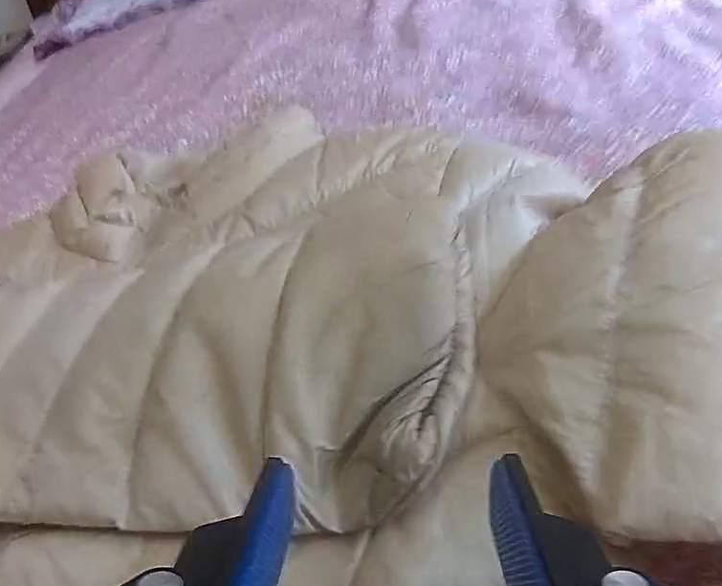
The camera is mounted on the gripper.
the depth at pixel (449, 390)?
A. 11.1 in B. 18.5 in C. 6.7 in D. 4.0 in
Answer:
C.
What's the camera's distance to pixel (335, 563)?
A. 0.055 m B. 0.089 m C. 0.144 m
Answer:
C.
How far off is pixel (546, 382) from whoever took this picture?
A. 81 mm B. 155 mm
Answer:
B.
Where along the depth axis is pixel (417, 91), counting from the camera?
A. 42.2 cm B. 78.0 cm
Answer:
A.
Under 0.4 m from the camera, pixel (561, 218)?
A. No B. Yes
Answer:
B.
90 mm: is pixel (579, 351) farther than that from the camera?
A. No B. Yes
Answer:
B.
